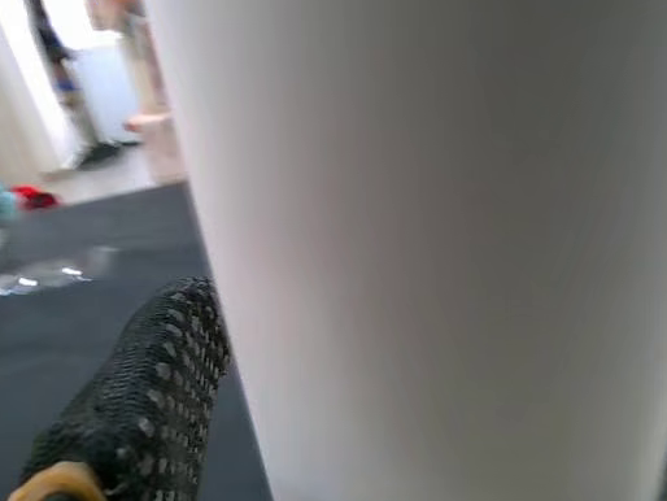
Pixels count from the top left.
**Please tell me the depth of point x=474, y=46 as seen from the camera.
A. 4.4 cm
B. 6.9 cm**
A

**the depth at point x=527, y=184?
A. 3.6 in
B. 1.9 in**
B

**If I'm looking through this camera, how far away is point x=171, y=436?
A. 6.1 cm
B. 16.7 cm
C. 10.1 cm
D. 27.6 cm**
A

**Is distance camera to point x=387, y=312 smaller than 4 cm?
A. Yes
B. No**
B

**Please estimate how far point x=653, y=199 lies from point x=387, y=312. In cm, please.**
2.7 cm

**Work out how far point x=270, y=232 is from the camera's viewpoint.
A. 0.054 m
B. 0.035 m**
A

